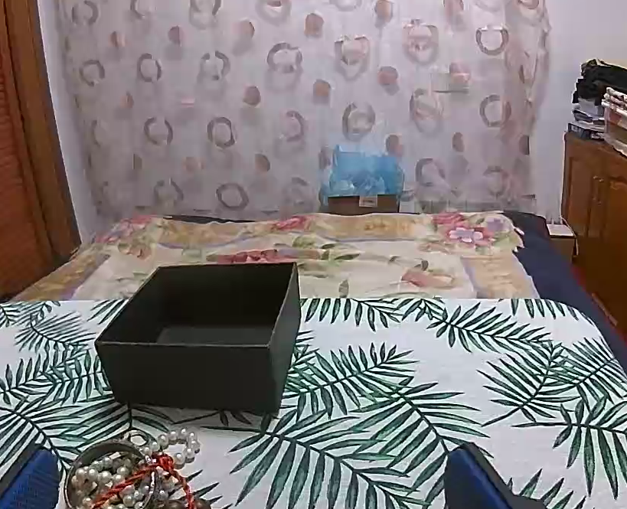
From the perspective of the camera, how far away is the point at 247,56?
79.66 inches

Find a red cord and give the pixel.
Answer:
[141,491]

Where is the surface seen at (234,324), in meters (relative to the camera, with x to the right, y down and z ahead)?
(-0.070, 0.063, 0.415)

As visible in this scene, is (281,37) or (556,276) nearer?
(556,276)

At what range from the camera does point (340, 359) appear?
1.197 feet

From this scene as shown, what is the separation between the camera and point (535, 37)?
1833mm

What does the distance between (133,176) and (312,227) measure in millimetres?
1231

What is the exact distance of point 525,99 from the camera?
1.935 meters

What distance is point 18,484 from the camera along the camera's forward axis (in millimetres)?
78

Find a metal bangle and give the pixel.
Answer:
[102,464]

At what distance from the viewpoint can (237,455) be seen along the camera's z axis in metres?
0.275

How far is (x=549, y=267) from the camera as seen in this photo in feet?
3.850

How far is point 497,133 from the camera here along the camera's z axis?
201.0cm

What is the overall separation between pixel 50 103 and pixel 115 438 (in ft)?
7.881

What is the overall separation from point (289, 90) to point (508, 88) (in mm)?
999

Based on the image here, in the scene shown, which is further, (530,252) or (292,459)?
(530,252)

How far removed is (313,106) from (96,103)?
3.555 feet

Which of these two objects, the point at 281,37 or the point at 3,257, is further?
the point at 281,37

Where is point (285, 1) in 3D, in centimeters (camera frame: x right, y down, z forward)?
(-9.3, -115.3, 192.2)
